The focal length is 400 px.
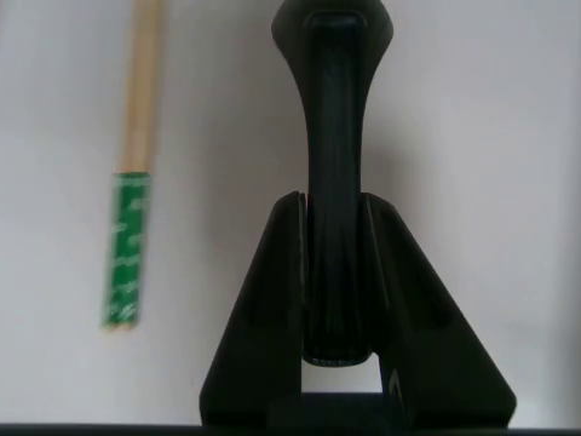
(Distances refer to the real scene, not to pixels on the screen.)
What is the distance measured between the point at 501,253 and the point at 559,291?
0.118 ft

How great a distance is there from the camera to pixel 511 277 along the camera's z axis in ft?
0.661

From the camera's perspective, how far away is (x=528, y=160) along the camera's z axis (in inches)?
7.79

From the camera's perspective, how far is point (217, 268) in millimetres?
202

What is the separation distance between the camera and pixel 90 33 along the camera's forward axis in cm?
20.0

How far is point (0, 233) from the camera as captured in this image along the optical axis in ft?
0.651

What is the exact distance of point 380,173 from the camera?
19.8cm

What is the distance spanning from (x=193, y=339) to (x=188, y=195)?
0.073m

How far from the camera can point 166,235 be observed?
7.93 inches

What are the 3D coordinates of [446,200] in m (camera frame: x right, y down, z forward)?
(0.080, -0.009, 0.202)

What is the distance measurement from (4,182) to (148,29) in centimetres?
10.5

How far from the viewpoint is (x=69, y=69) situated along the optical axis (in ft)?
0.655

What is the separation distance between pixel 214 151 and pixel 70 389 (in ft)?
0.452

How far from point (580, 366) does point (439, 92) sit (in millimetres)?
157

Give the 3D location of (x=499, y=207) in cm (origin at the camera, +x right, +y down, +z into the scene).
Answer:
(10.8, -0.5, 20.1)

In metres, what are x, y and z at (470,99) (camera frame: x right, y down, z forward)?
(0.088, -0.058, 0.191)

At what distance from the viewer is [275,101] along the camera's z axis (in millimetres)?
198

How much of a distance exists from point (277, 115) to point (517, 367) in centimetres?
17.7
